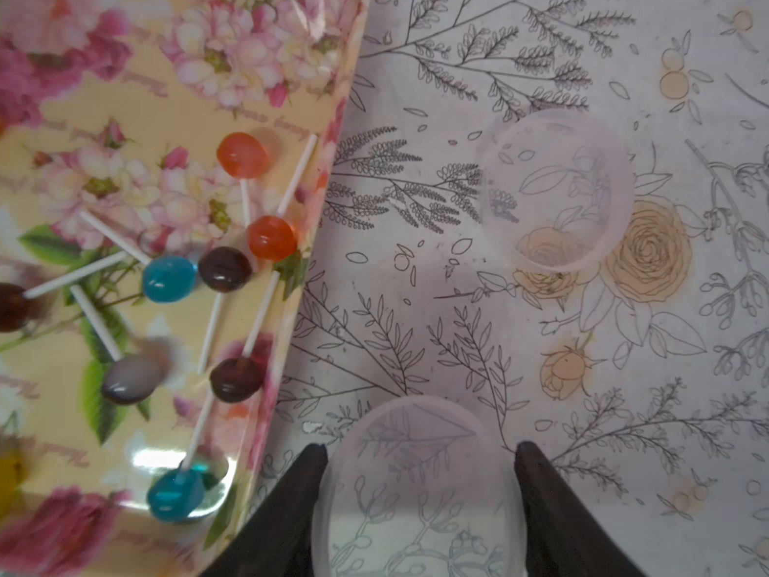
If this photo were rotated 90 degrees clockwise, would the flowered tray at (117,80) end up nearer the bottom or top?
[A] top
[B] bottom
[A]
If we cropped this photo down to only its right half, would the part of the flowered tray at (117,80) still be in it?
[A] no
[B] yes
[A]
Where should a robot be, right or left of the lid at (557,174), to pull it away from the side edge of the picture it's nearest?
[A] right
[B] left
[B]
